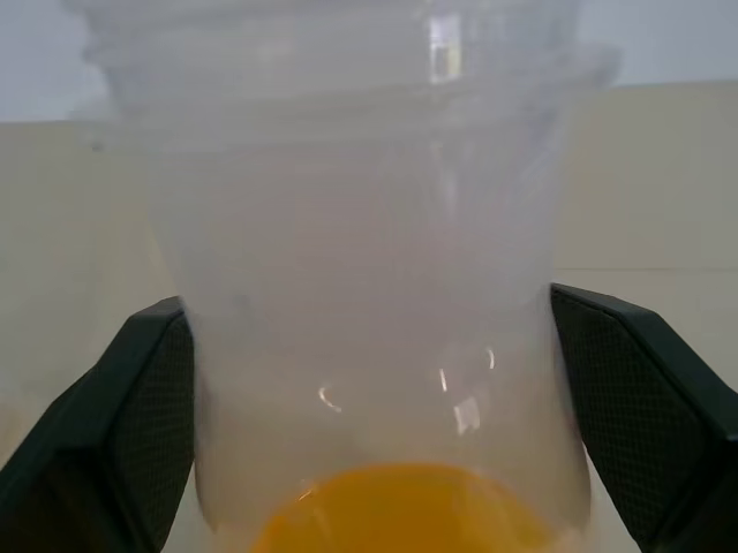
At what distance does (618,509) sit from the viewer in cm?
7.3

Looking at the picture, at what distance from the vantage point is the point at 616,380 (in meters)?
0.07

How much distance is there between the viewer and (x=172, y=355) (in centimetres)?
7.3

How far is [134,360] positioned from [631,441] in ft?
0.23

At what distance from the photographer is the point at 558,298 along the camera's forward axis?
82 mm

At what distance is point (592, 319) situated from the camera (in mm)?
76

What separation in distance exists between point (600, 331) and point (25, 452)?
8.6cm

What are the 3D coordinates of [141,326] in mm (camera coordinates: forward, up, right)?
(72, -8, -35)

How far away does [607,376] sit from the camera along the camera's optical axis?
0.07 metres

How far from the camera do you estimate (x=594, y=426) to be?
2.92 inches

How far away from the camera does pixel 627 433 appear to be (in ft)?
0.21

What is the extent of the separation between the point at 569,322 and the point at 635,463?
0.03m

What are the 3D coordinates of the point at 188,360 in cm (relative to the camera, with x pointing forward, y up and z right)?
(8.0, -1.5, -3.1)
